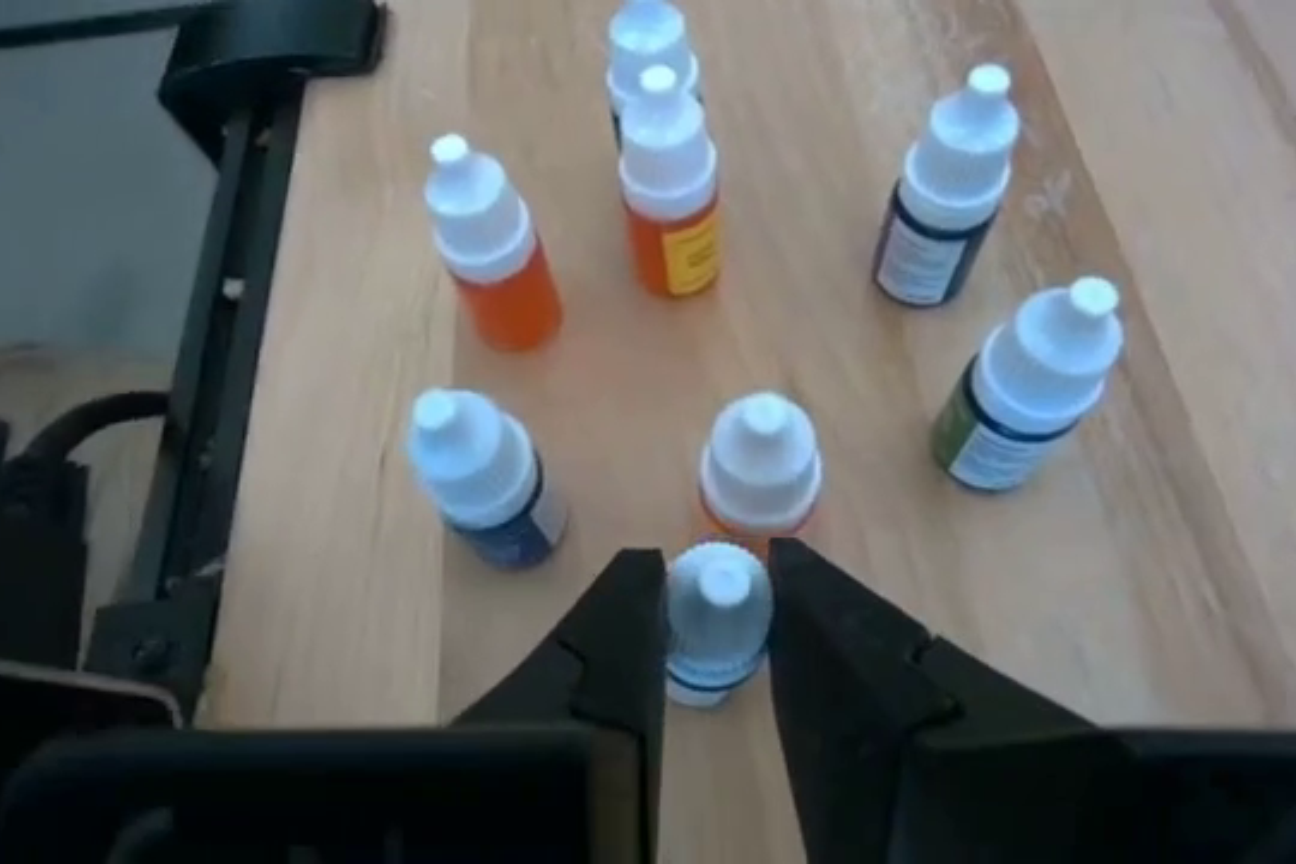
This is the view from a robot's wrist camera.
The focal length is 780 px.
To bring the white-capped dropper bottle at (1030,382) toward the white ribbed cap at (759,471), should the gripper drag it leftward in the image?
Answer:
Yes
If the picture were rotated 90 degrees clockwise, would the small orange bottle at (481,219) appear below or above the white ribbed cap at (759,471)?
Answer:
Above
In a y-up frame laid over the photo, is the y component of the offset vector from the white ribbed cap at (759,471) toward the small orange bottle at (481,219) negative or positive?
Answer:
Positive
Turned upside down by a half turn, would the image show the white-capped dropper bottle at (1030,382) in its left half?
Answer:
Yes
